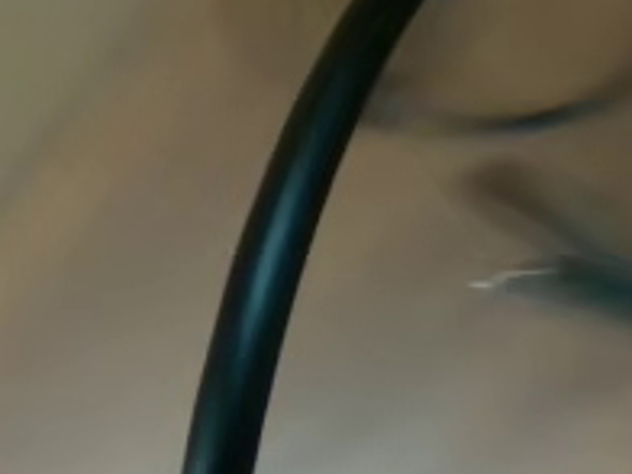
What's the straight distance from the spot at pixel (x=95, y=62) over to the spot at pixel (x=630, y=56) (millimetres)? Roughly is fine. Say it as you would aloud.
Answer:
Two hundred fifty-nine millimetres
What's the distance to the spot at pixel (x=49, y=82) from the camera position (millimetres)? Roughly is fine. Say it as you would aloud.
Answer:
Five hundred eighteen millimetres
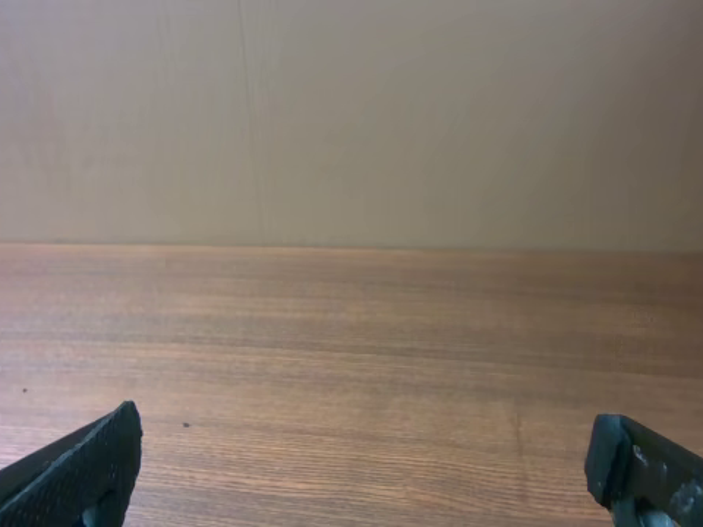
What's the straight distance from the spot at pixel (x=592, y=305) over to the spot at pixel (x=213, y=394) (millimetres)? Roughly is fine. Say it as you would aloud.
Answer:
Three hundred seventy-eight millimetres
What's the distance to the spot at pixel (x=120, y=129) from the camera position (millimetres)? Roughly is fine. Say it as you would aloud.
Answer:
Six hundred twenty-two millimetres
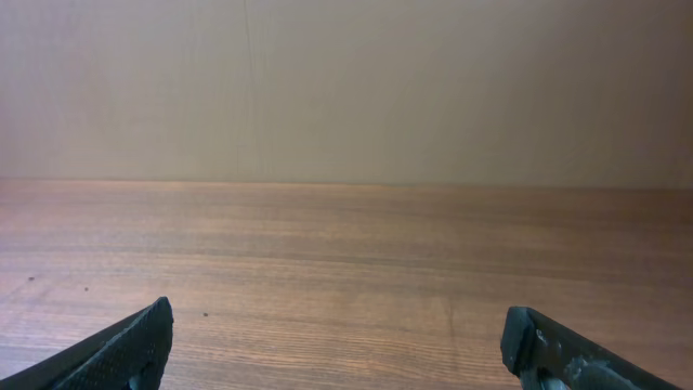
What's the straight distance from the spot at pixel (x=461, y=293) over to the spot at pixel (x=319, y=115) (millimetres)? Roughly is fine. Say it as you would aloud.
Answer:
Three hundred sixty-five millimetres
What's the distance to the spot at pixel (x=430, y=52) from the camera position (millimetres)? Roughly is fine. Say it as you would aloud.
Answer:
Five hundred thirty-three millimetres
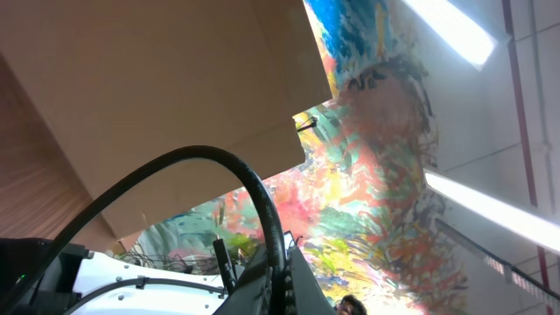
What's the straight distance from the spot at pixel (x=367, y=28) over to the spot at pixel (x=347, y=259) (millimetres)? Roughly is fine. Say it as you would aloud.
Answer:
One thousand nine hundred eight millimetres
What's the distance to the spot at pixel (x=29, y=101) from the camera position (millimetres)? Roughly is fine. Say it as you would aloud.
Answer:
Seven hundred forty-two millimetres
